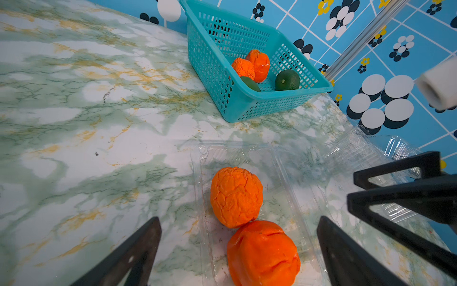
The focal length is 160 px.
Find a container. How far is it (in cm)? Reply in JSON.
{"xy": [213, 156], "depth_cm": 26.7}
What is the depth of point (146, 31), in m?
0.375
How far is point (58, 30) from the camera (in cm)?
26.4
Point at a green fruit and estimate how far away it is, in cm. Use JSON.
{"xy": [288, 79], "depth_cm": 45.8}
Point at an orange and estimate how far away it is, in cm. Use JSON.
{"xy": [237, 189], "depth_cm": 18.8}
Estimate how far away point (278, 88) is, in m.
0.482
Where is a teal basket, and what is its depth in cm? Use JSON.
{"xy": [222, 35], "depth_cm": 41.3}
